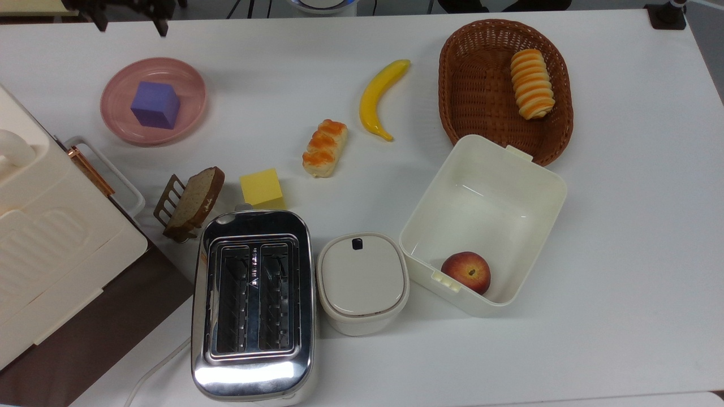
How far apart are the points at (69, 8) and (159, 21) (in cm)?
12.0
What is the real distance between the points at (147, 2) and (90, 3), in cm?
7.3
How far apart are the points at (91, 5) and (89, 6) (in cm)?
0.5
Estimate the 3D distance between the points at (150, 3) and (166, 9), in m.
0.036
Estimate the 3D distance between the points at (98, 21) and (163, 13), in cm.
11.3
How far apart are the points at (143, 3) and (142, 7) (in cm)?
0.7
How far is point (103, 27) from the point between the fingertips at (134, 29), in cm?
4.3
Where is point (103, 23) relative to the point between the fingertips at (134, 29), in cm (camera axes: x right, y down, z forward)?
-4.2, -0.6, -0.7
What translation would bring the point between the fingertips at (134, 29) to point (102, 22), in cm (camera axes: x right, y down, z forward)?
-4.2, -0.5, -1.1
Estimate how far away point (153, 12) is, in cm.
70.3
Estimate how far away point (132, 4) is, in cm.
68.0
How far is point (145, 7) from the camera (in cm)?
69.3
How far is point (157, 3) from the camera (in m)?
0.679
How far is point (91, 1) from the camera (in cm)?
68.0
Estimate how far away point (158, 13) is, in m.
0.708
